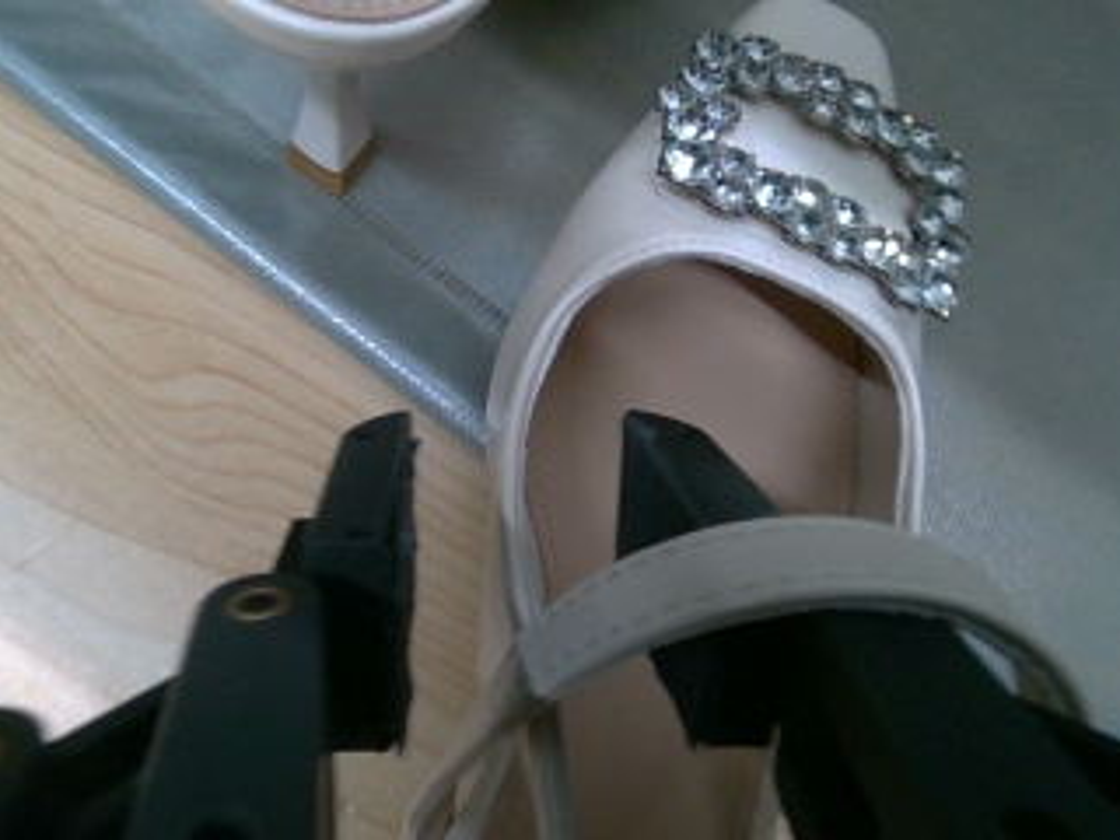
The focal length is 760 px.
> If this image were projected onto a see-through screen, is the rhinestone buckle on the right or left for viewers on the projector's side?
Right
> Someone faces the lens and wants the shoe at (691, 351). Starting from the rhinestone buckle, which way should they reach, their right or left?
Right
